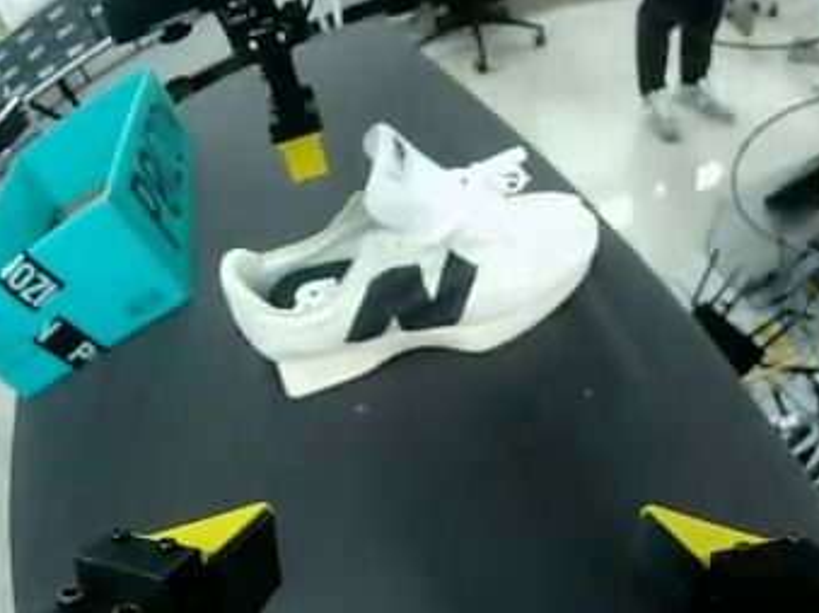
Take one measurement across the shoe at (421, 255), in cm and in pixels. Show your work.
Real span ≈ 25.2 cm
Edge pixels: (280, 378), (521, 169)
Apparent span = √((521 − 280)² + (378 − 169)²) = 319 px
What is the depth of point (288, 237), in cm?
51.8
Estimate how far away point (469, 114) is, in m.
0.598
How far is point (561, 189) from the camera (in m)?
0.489
